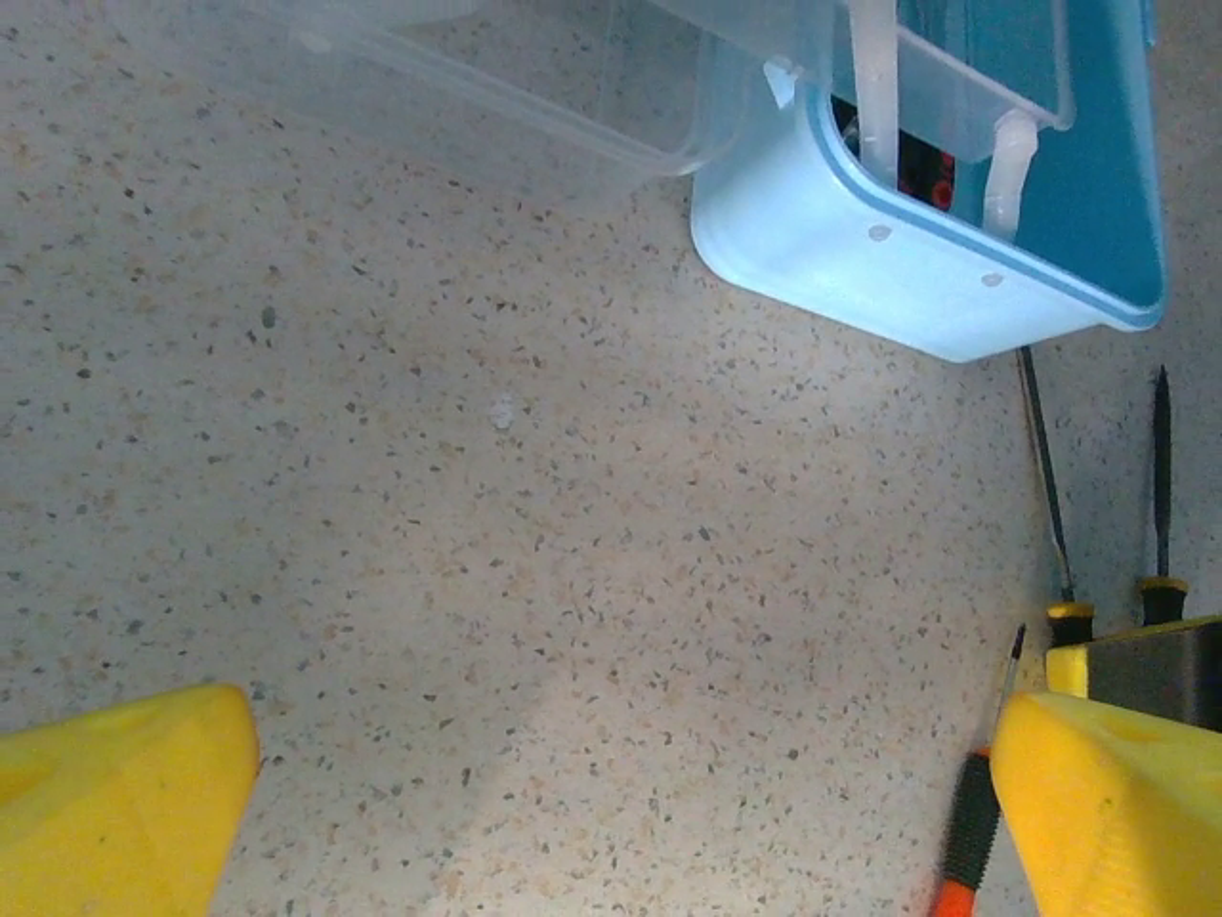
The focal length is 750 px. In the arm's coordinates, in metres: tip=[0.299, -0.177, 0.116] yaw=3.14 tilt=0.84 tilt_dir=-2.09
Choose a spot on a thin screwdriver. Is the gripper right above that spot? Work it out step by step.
Thin screwdriver: pixel (974, 807)
Where the gripper would land: (417, 680)
Error right in the image ≈ 0.188 m
Error up in the image ≈ -0.046 m
Image right, in the arm's axes = (cos(yaw), sin(yaw)) = (cos(3.14), sin(3.14)) = (-1.000, 0.002)
Image up, in the arm's axes = (-sin(yaw), cos(yaw)) = (-0.002, -1.000)
Move = error right × image right + error up × image up = 0.188 × (-1.000, 0.002) + (-0.046) × (-0.002, -1.000) = (-0.188, 0.046) m
Target = tip + move = (0.299, -0.177) + (-0.188, 0.046) = (0.111, -0.131) m
Distance to move = √((-0.188)² + 0.046²) = 0.194 m
Lined up (within 0.02 m)? 0.194 ≥ 0.02, so no
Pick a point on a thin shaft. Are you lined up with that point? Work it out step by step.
Thin shaft: pixel (1066, 591)
Where the gripper would land: (417, 680)
Error right in the image ≈ 0.261 m
Error up in the image ≈ 0.028 m
Image right, in the arm's axes = (cos(yaw), sin(yaw)) = (cos(3.14), sin(3.14)) = (-1.000, 0.002)
Image up, in the arm's axes = (-sin(yaw), cos(yaw)) = (-0.002, -1.000)
Move = error right × image right + error up × image up = 0.261 × (-1.000, 0.002) + 0.028 × (-0.002, -1.000) = (-0.261, -0.027) m
Target = tip + move = (0.299, -0.177) + (-0.261, -0.027) = (0.038, -0.204) m
Distance to move = √((-0.261)² + (-0.027)²) = 0.262 m
Lined up (within 0.02 m)? 0.262 ≥ 0.02, so no
